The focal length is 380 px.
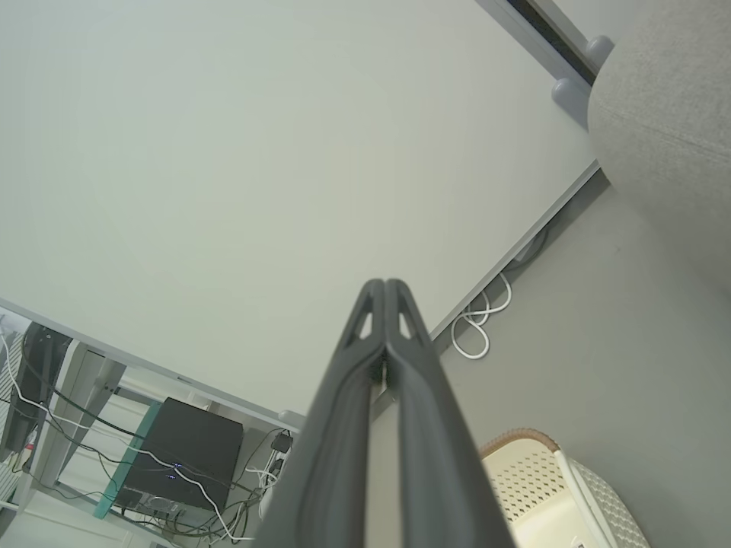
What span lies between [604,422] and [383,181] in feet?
1.725

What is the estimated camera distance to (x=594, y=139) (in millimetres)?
373

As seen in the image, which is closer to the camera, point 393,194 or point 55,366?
point 393,194

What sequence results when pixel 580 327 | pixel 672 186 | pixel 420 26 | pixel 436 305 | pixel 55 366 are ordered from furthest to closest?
pixel 55 366 → pixel 436 305 → pixel 580 327 → pixel 420 26 → pixel 672 186

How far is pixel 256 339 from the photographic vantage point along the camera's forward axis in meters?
0.869

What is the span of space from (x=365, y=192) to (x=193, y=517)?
1792 mm

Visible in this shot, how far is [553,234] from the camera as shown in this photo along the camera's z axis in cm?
79.0

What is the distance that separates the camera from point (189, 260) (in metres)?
0.759

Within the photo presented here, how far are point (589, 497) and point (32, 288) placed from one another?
101.9 centimetres

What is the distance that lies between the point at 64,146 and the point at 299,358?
0.604 meters

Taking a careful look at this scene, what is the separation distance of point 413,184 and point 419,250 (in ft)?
0.454

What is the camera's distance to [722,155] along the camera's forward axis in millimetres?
205

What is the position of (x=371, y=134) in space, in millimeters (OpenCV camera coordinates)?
(10, -241, 640)

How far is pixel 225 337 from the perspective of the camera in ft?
2.836

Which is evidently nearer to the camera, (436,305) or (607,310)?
(607,310)

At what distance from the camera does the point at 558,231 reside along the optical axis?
2.566 feet

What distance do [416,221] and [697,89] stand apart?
51.5 cm

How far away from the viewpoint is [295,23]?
55.4cm

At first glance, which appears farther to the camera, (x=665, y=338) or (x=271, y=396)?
(x=271, y=396)

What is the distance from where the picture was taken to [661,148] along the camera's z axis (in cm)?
25.7

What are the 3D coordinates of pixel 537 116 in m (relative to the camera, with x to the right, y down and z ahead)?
(0.300, -0.277, 0.629)

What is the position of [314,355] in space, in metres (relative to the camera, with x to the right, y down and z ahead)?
(-0.122, 0.193, 0.898)

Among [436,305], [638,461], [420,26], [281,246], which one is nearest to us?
[638,461]
